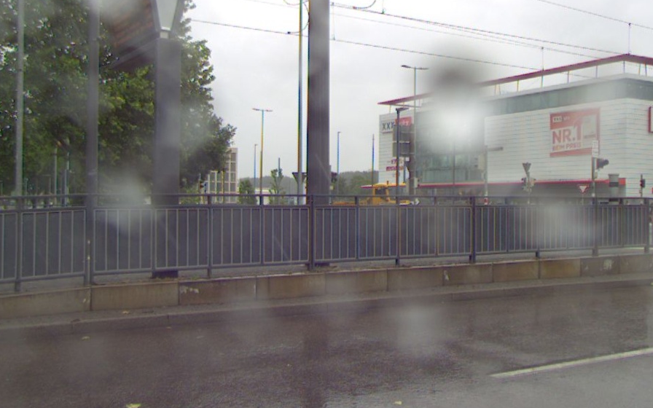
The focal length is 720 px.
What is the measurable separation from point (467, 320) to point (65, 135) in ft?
120

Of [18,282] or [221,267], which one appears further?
[221,267]

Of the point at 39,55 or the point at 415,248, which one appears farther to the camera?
the point at 39,55

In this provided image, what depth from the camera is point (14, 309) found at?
7.16m

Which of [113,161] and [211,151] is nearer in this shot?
[113,161]

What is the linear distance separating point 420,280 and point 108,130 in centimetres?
2815

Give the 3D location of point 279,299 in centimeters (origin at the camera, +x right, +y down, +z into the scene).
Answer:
(-55, 108, 839)

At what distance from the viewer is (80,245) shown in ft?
25.1

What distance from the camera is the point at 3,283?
7.33 meters

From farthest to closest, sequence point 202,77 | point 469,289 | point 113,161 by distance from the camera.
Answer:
1. point 202,77
2. point 113,161
3. point 469,289

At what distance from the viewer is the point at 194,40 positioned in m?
39.2

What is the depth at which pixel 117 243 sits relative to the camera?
789 centimetres

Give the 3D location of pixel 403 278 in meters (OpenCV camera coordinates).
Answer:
(1.04, 0.97, 9.85)

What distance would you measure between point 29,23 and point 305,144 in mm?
31124

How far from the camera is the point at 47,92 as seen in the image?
35261 mm

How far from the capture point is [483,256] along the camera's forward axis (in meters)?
10.8

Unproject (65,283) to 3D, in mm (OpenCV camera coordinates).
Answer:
(-2763, 813, 7492)

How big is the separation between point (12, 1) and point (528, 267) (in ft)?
26.6

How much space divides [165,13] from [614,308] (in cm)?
902

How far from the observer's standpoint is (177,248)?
827 centimetres

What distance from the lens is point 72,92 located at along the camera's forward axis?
34.7m

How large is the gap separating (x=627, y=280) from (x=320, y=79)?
598 cm

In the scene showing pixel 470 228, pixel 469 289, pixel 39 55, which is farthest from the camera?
pixel 39 55
